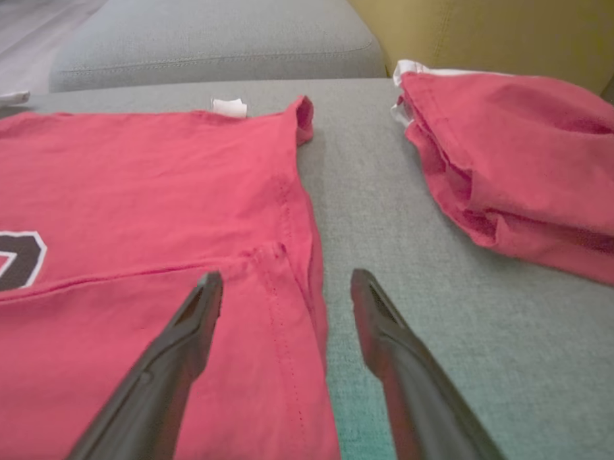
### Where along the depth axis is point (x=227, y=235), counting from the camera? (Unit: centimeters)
approximately 17.0 centimeters

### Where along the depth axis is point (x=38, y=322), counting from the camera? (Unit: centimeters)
approximately 13.2 centimeters

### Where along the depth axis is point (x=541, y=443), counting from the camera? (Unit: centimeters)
approximately 11.9 centimeters

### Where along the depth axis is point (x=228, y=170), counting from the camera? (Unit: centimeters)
approximately 21.1 centimeters

